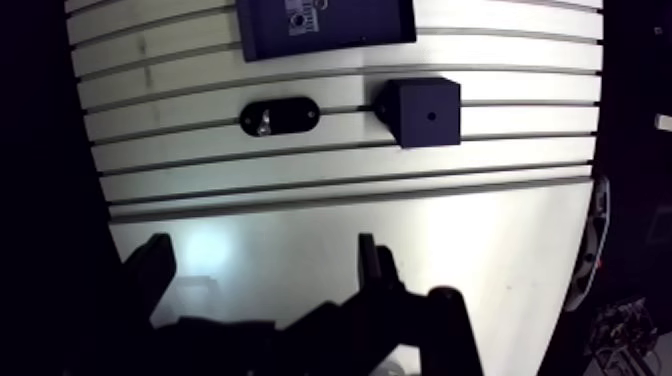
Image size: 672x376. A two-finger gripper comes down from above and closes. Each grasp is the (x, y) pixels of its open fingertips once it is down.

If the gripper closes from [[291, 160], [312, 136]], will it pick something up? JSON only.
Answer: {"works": false, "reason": "misses"}

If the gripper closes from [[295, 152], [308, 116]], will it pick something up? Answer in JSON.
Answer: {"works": false, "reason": "misses"}

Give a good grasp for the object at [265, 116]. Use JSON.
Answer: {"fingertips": [[267, 144], [281, 107]]}

